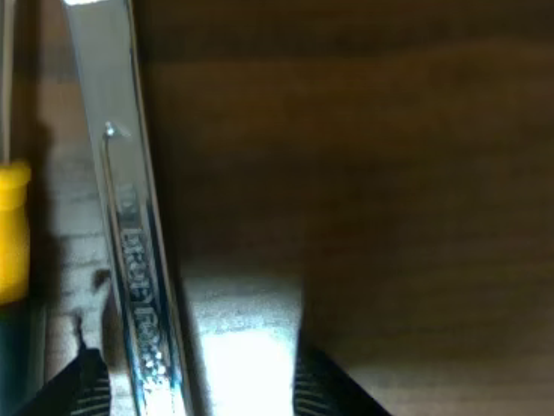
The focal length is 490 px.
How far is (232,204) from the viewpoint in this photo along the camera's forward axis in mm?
87

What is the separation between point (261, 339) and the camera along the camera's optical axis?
0.10m

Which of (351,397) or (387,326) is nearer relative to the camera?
(351,397)

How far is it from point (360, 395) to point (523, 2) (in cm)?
6.2

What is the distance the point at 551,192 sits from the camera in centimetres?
8.7

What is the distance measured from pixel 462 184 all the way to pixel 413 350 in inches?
1.30

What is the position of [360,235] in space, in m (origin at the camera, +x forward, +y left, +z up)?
(0.089, -0.014, -0.005)

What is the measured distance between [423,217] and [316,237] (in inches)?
0.72

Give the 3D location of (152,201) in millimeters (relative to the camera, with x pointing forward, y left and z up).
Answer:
(83, 22, 1)

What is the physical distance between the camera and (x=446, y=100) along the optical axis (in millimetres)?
82

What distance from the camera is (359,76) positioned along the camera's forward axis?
80 mm

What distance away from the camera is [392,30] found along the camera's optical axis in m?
0.08

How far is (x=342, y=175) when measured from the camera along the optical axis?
3.36 inches

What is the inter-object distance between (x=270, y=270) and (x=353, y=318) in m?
0.02

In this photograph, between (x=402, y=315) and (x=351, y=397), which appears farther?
(x=402, y=315)

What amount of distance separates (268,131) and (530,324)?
5.9 centimetres

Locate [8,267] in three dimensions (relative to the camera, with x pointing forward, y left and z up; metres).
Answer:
(0.078, 0.046, -0.010)

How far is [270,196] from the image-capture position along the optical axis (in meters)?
0.09

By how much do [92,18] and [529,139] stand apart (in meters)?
0.07

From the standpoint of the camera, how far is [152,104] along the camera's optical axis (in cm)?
8.0
